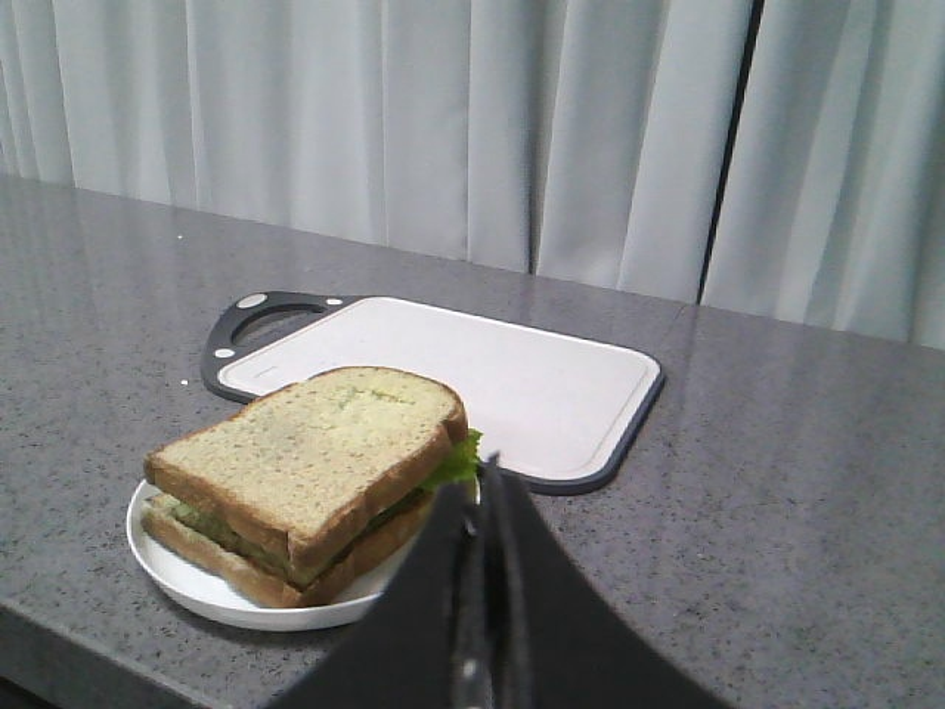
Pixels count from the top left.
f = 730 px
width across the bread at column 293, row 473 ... 16 centimetres.
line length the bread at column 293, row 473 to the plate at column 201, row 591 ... 7 centimetres.
